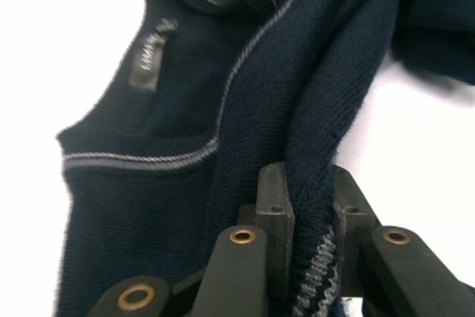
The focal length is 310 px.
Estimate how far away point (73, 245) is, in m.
0.119
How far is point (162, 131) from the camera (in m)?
0.161
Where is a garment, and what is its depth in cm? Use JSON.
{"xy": [251, 103], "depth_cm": 11.7}
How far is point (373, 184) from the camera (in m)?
0.160
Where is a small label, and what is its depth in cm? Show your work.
Position in the image: (151, 46)
Endpoints: (135, 48), (161, 57)
Apparent size = sqrt((161 - 135)^2 + (57 - 48)^2) = 28 px
Physical size: about 1.6 cm
Depth = focal length * physical size / apparent size = 310 * 1.6 / 28 = 17.7 cm
